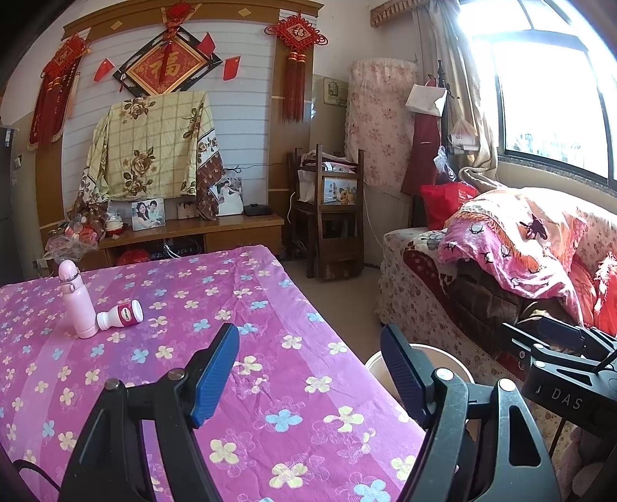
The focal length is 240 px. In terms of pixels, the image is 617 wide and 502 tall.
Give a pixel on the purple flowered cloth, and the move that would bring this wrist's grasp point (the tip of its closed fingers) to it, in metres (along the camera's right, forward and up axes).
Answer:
(270,317), offset (-0.078, 0.350, -0.073)

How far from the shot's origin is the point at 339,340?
0.420 meters

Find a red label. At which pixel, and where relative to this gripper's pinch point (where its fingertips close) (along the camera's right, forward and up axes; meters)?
(120, 315), offset (-0.387, 0.239, -0.068)

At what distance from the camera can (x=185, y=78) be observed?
1.166 m

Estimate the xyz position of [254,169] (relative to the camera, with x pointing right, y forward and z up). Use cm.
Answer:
(-41.7, 169.8, 73.9)

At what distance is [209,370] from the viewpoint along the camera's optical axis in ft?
0.260

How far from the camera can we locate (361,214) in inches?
64.59

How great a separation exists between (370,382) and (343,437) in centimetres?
10.8

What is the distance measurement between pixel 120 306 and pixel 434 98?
1817mm

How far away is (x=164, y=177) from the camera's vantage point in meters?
1.327

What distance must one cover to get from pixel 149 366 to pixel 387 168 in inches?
70.59

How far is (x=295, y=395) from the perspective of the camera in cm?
30.1

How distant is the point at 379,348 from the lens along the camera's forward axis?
1010 millimetres

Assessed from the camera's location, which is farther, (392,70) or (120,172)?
(392,70)

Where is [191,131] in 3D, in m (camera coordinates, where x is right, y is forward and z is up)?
(-0.783, 1.269, 0.903)

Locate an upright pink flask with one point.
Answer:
[77,299]

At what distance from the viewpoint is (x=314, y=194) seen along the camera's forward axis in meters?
1.535

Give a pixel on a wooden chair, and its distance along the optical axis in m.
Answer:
[334, 216], 1.606 m

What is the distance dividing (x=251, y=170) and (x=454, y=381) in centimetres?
186.3

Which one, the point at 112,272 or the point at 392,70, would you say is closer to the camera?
the point at 112,272

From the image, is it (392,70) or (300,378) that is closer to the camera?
(300,378)
